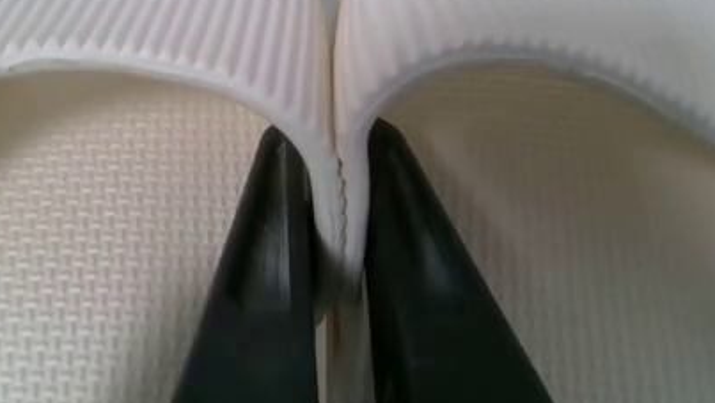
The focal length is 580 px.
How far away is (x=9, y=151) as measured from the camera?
0.138 metres

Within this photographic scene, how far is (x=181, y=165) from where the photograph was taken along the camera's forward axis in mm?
145

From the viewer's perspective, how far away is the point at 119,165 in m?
0.145

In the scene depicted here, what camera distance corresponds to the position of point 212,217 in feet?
0.427

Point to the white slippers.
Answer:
[80,57]

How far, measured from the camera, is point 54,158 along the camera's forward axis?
0.144m

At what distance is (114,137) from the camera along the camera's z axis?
14.4 cm
